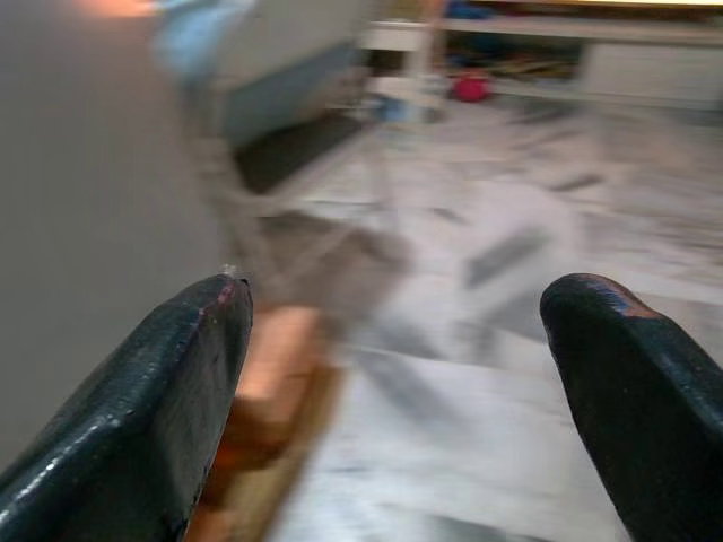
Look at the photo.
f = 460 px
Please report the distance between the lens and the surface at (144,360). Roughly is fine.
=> 0.06 m
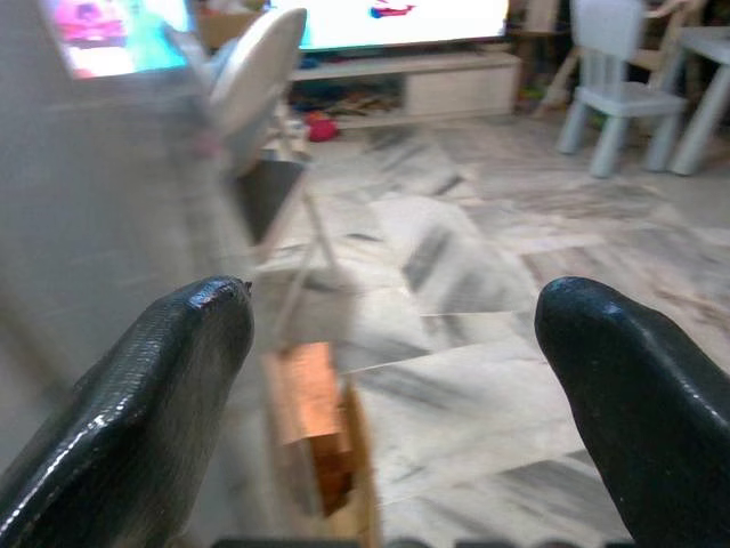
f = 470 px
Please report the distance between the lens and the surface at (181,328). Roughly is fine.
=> 0.07 m
